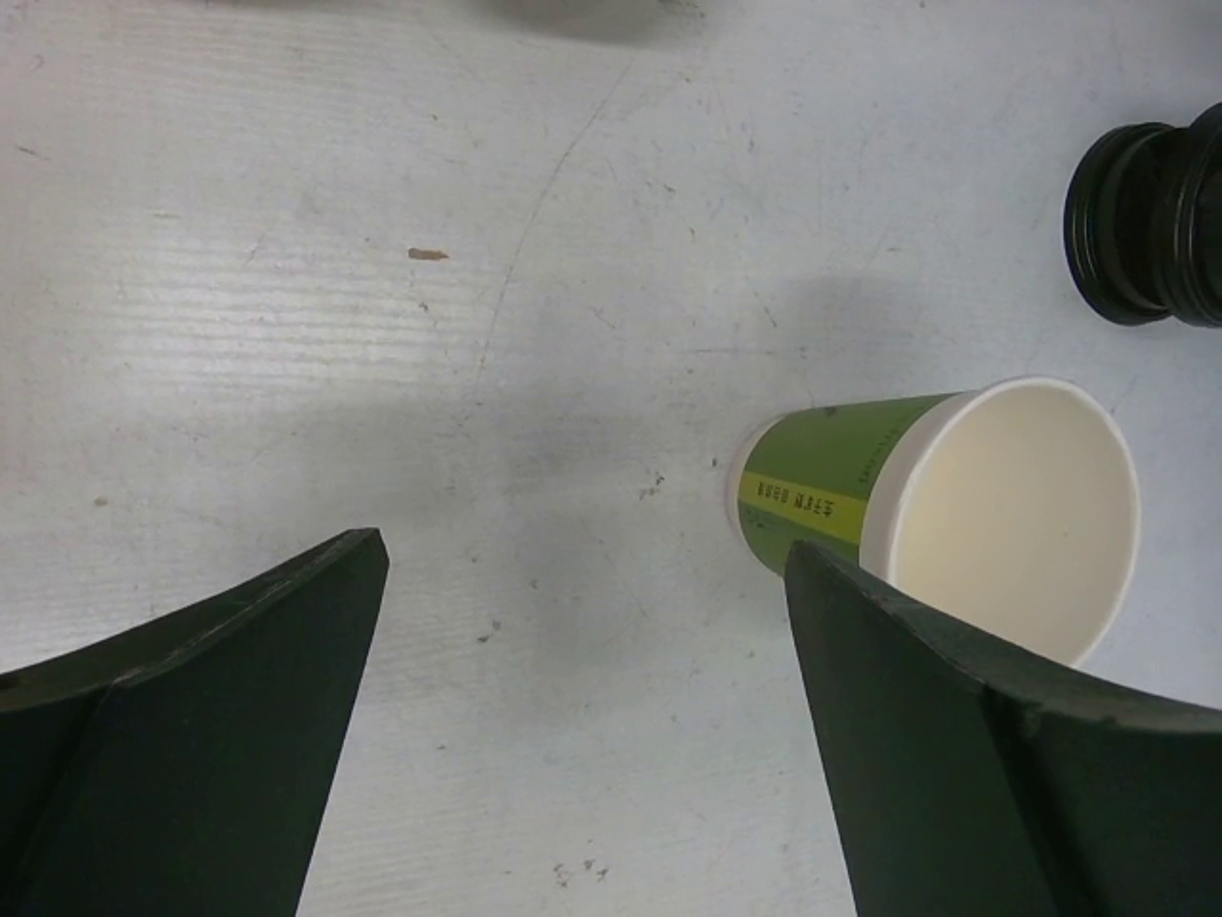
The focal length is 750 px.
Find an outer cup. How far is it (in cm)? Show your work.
Pixel: (990, 501)
Edges: (766, 427), (1137, 545)
Apparent size = √((1137 − 766)² + (545 − 427)²) = 389 px
Real size ≈ 11.8 cm
Depth = focal length × real size / apparent size = 750 × 11.8 / 389 = 22.8 cm
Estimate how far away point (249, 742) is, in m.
0.10
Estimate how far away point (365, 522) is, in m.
0.25
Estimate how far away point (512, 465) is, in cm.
26.1
